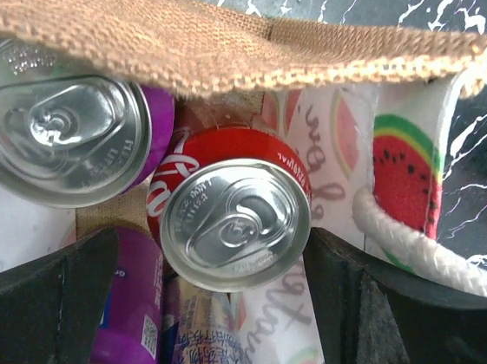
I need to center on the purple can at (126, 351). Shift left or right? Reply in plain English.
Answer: With respect to the fingers, the purple can at (126, 351) is located on the left.
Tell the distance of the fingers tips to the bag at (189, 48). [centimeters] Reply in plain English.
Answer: The distance from the fingertips to the bag at (189, 48) is 8.4 centimetres.
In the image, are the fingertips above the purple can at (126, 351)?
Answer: Yes.
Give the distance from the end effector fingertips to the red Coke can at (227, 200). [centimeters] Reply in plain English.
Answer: The red Coke can at (227, 200) lies roughly 3.9 centimetres from the fingertips.
